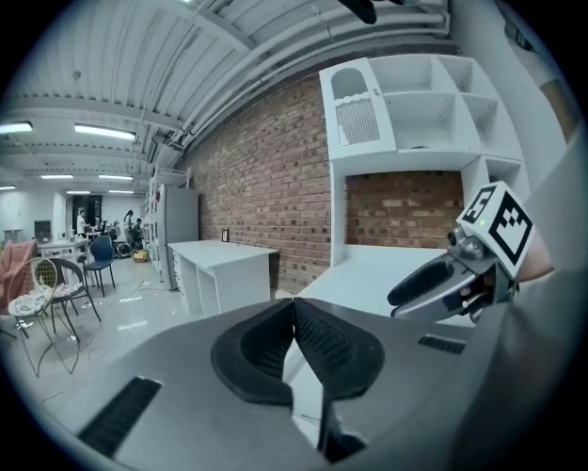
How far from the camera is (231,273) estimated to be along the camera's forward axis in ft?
2.751

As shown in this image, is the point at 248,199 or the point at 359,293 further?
the point at 248,199

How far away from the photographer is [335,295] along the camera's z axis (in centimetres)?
39.5

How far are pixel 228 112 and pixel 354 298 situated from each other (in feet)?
8.313

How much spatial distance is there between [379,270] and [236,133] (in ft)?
6.603

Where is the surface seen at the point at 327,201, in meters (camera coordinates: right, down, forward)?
(0.239, -0.243, 0.970)

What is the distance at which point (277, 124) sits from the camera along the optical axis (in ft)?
3.747

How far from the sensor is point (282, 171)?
114.9 centimetres

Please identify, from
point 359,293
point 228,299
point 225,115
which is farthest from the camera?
point 225,115

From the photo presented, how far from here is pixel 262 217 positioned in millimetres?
1303

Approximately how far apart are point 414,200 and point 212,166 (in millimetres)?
2347

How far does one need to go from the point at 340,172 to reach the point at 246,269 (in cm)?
85.9

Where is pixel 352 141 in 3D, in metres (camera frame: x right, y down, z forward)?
(0.270, -0.432, 0.555)

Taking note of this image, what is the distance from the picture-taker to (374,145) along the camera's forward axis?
1.635 feet

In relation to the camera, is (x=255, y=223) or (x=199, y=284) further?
(x=255, y=223)

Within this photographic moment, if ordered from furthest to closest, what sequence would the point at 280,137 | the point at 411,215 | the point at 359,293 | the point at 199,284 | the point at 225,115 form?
the point at 225,115
the point at 280,137
the point at 199,284
the point at 411,215
the point at 359,293

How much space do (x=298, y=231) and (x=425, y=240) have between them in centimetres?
86.7

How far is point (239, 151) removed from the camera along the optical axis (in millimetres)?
1438

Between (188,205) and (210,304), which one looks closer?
(210,304)

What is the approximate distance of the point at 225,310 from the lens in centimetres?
78.4

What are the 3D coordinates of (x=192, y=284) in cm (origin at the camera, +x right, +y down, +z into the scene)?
(-108.3, 53.4, 128.8)

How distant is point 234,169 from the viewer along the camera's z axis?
1.494 metres

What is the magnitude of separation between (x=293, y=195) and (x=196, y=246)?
3.665 ft
